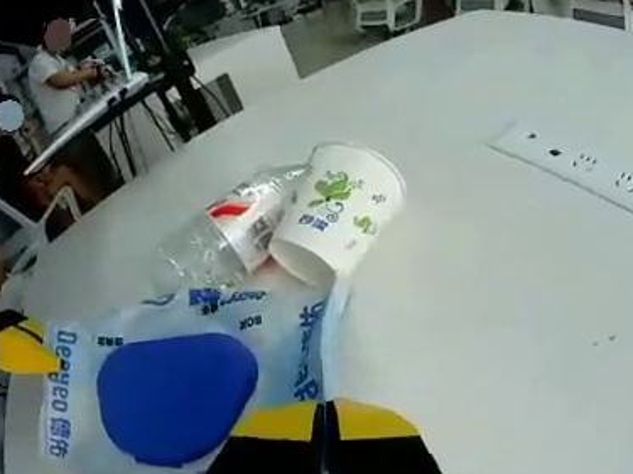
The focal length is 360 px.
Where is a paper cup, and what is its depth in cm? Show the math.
Position in the image: (350, 196)
Opposite edges: (293, 192), (377, 236)
Size in pixels = √((377 − 293)² + (236 − 192)²) = 95 px
Real size ≈ 5.9 cm
Distance = focal length × real size / size in pixels = 360 × 5.9 / 95 = 22.4 cm
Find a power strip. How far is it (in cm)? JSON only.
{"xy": [615, 191], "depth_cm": 19.6}
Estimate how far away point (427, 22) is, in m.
2.516
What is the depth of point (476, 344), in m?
0.168
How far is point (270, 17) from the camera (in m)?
4.499
